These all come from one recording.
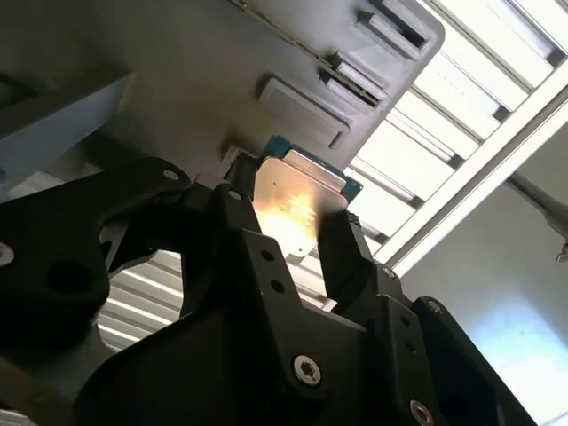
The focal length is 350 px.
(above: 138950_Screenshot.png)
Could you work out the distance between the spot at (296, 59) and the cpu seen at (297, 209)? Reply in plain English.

Estimated: 0.106 m.

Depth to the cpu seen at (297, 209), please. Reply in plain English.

I'd estimate 0.142 m.

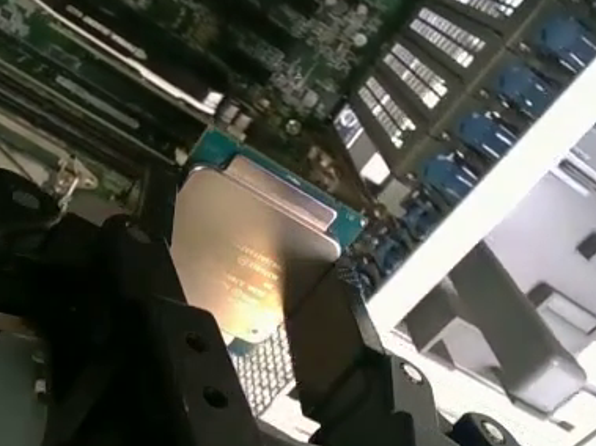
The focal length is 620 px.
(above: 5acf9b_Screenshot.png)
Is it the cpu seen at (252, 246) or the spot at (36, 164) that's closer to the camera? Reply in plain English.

The cpu seen at (252, 246), it seems.

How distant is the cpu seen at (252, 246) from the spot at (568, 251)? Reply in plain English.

Somewhere around 0.360 m.

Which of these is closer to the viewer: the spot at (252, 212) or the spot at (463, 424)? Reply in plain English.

Closer: the spot at (463, 424)

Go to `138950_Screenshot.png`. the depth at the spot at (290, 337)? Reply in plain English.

Roughly 0.066 m.

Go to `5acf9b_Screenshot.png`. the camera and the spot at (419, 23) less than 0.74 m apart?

yes

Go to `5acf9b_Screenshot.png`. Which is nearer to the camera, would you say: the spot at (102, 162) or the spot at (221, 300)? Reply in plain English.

Closer: the spot at (221, 300)

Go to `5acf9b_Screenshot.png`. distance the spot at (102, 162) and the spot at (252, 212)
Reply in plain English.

Estimated: 0.240 m.

